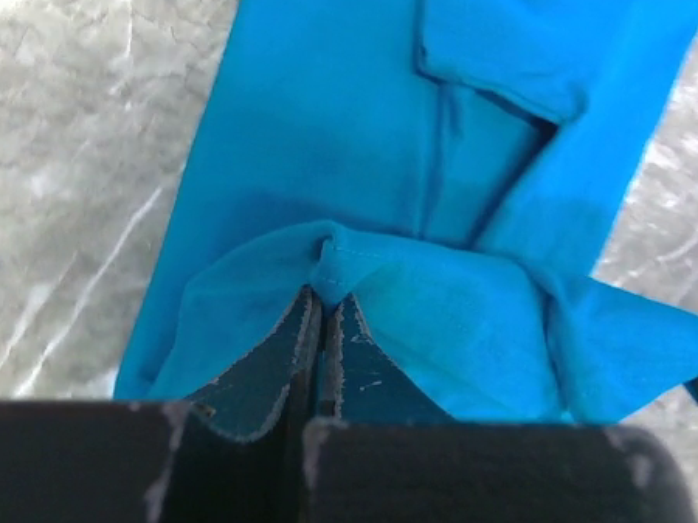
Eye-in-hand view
Euclidean distance the surface at 562,370 to the surface at 476,477	209 millimeters
the surface at 562,370 vs the surface at 373,503 closest	the surface at 373,503
the surface at 134,270 camera range	217 millimeters
camera range to the surface at 146,90	199 millimeters
farther one between the surface at 154,168 and the surface at 476,477	the surface at 154,168
